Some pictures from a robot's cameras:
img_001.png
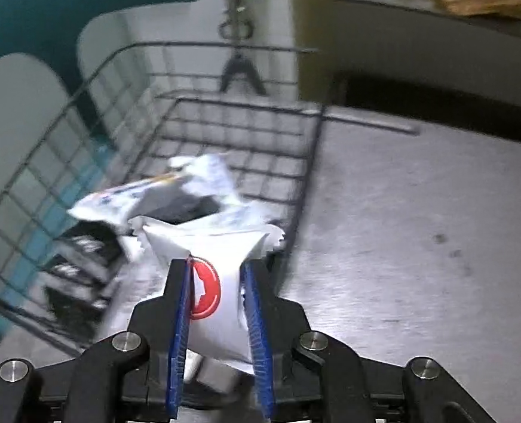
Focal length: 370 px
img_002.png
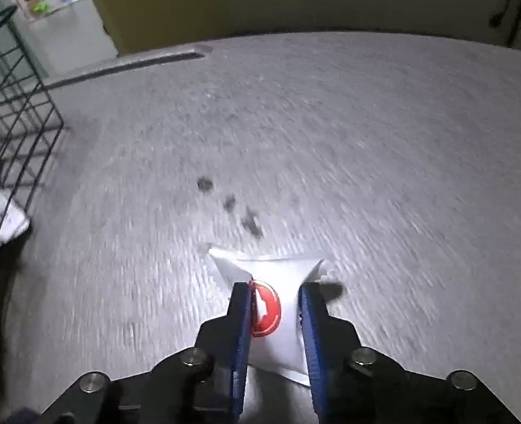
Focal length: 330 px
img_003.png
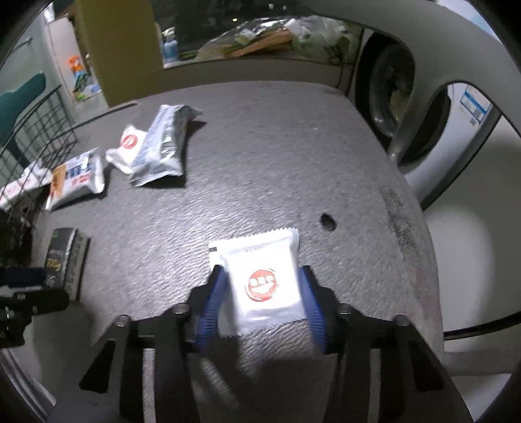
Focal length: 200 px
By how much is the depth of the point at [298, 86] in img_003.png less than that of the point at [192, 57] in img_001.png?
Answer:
73.8 cm
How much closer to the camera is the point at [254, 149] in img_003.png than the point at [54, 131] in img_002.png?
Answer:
5.2 cm
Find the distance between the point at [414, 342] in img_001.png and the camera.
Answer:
Approx. 27.2 cm
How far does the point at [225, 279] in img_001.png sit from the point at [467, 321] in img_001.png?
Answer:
Approx. 25.9 cm
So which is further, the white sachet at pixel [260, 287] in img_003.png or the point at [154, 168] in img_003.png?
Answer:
The point at [154, 168] in img_003.png
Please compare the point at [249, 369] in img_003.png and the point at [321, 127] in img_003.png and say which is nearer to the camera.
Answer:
The point at [249, 369] in img_003.png
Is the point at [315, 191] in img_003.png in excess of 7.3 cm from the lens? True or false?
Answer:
True
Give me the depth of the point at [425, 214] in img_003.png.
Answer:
Approx. 37.0 cm
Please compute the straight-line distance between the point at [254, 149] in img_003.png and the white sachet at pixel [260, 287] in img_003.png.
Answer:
Approx. 13.5 cm
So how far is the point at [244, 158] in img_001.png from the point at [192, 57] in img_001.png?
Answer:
Approx. 75.8 cm
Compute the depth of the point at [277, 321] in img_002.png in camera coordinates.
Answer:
Approx. 12.2 cm
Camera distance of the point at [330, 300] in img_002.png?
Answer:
Approx. 14.8 cm
